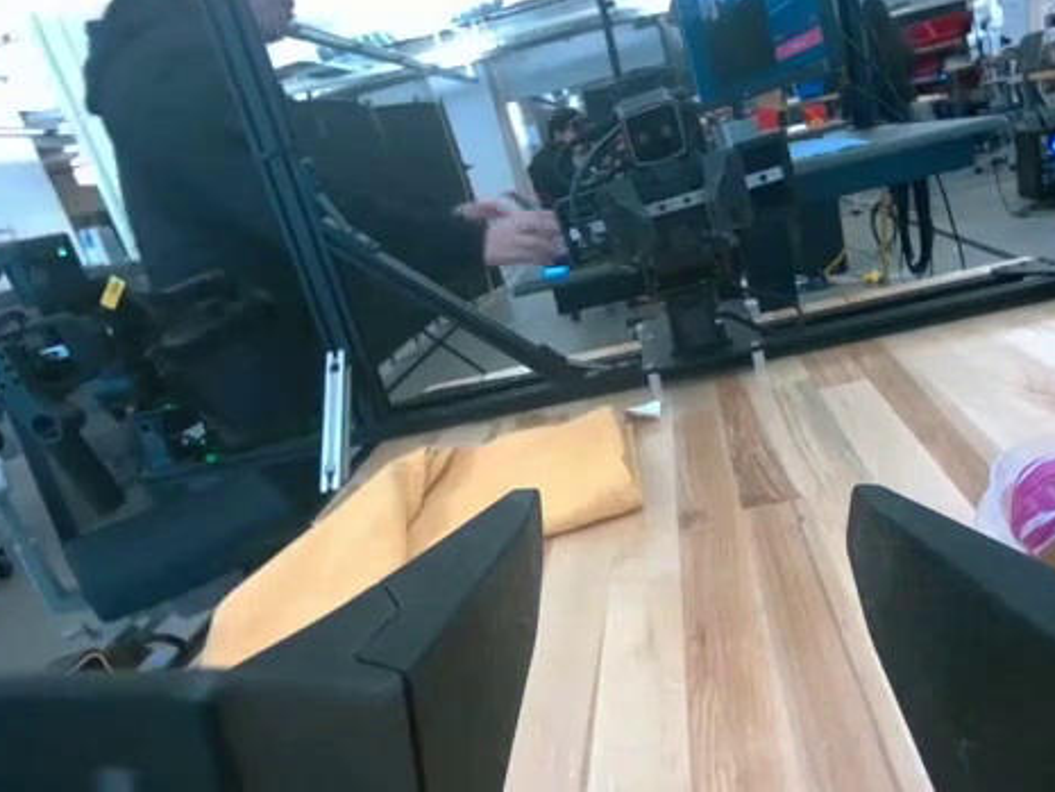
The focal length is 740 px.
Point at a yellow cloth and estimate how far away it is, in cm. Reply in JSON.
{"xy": [570, 459], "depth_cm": 59.0}
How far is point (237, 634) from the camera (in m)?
0.457
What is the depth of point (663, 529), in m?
0.491
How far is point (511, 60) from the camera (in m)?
4.953
